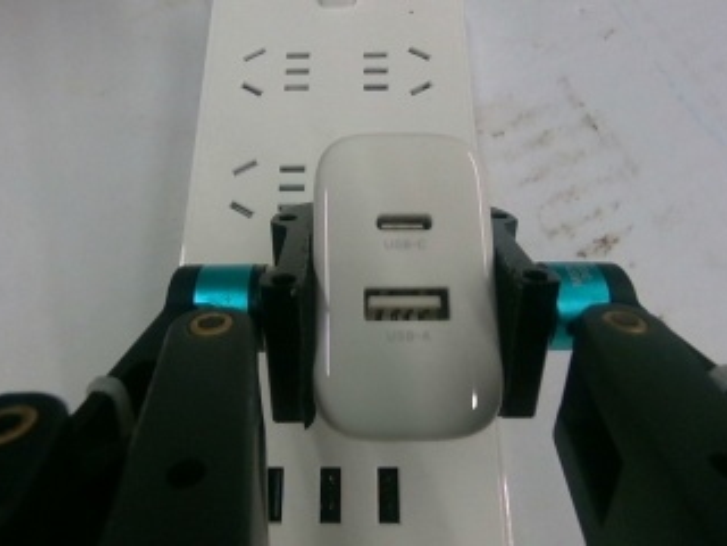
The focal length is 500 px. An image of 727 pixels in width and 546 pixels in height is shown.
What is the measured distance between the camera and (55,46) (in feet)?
0.645

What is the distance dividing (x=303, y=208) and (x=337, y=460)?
0.206ft

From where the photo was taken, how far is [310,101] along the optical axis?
155 mm

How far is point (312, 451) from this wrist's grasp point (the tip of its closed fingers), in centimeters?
4.3

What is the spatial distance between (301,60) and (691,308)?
0.153 m

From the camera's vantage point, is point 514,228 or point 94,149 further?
point 94,149

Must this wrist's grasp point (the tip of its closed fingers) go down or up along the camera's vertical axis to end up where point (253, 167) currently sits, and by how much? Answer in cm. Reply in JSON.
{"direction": "up", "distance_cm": 3.8}

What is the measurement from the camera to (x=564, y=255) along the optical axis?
17.2cm

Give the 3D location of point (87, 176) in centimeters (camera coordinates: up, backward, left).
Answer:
(3.6, -17.8, 10.2)

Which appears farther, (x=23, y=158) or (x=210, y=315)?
(x=23, y=158)

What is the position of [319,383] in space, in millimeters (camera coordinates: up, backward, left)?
(-20, -90, 8)

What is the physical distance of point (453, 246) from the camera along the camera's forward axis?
0.096m

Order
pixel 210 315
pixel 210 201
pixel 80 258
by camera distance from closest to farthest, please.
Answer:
pixel 210 315
pixel 210 201
pixel 80 258

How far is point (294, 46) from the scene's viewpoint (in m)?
0.161

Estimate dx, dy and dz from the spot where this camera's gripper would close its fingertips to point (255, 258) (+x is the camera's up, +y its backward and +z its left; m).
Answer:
(0.011, -0.026, 0.036)

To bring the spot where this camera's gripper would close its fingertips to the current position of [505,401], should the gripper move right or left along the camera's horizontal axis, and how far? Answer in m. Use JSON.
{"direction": "right", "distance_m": 0.021}

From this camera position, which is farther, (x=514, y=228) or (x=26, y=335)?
(x=26, y=335)

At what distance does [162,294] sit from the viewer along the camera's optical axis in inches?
6.50

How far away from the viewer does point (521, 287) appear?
3.28 inches

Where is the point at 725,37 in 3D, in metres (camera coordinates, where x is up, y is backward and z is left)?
(0.096, -0.203, -0.147)

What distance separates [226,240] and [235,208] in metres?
0.010

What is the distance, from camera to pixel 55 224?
0.565 ft

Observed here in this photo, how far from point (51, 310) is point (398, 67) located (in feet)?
0.462

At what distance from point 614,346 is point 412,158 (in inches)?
2.08

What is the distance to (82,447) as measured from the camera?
6.0 centimetres

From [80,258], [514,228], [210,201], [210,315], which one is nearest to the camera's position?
[210,315]

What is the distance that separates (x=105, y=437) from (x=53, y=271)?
0.128 meters
